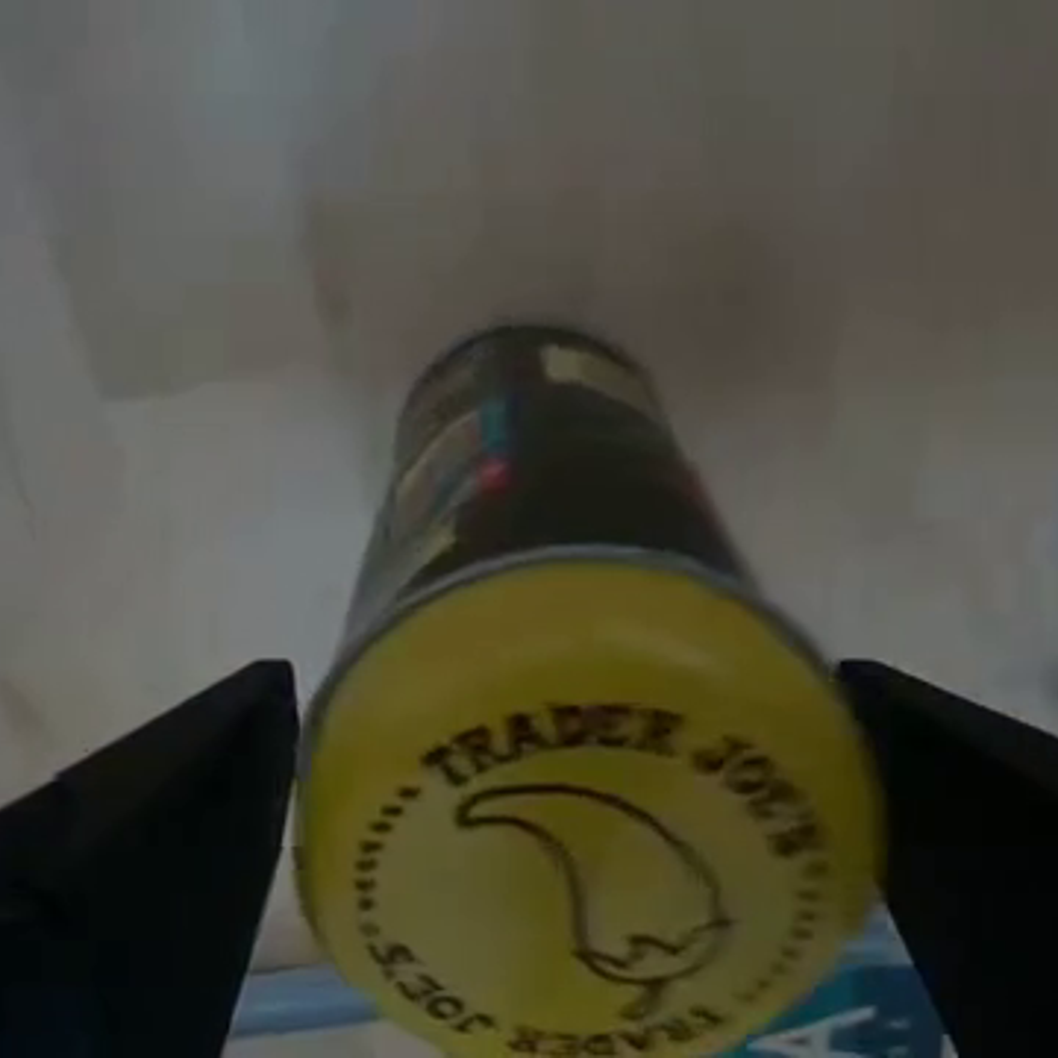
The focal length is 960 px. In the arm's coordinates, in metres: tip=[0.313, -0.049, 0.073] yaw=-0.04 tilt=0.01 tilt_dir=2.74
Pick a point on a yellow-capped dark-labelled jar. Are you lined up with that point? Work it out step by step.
Yellow-capped dark-labelled jar: at (568, 739)
Spot straight below the gripper: (566, 693)
Offset right in the image ~ -0.003 m
Offset up in the image ~ 0.015 m, after correcting for the viewing angle (in raw pixels, the point is below the landing spot)
Image right, in the arm's axes = (cos(yaw), sin(yaw)) = (cos(-0.04), sin(-0.04)) = (0.999, -0.040)
Image up, in the arm's axes = (-sin(yaw), cos(yaw)) = (0.040, 0.999)
Move = offset right * image right + offset up * image up = -0.003 * (0.999, -0.040) + 0.015 * (0.040, 0.999) = (-0.002, 0.015) m
Goal = tip + move = (0.313, -0.049) + (-0.002, 0.015) = (0.311, -0.034) m
Length of the move = sqrt((-0.002)**2 + 0.015**2) = 0.015 m
Lined up (within 0.02 m)? 0.015 < 0.02, so yes
